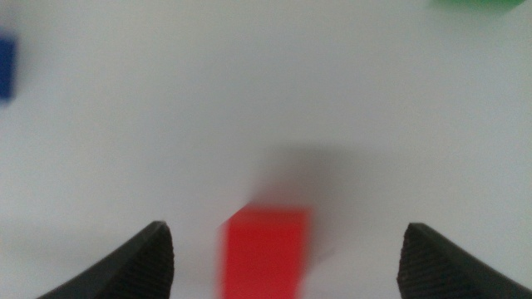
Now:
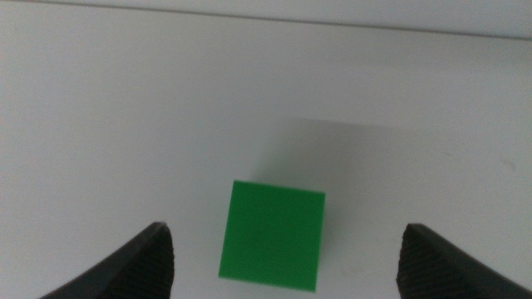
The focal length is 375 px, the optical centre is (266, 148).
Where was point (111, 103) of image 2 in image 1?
out of view
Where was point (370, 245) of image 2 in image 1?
[525, 15]
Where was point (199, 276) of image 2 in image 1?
[361, 51]
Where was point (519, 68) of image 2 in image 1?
out of view
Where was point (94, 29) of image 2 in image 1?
out of view
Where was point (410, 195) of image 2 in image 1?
out of view
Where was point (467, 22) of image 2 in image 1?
out of view
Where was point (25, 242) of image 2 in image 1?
[205, 30]
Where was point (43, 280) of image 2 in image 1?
[225, 61]
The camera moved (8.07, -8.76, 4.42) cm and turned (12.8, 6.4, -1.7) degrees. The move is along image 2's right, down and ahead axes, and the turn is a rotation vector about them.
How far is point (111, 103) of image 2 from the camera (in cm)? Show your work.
In image 1: out of view, so can't triangulate
Depth ~ 26.0 cm
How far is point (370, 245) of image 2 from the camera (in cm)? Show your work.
In image 1: (525, 15)
Lens distortion: small
Without the rotation = (525, 15) rotated by (-12.8, -6.4, 1.7) degrees = (459, 115)
Shift in y = 115 - 245 = -130 px
Pixels from centre = 115 - 148 = -33 px
Depth = (focal length * move down - pixels from centre * move ahead) / shift = (375 * (-8.76) - (-33) * 4.42) / (-130) = (-3285 - (-145.86)) / (-130) = -3139.14 / (-130) = 24.1 cm
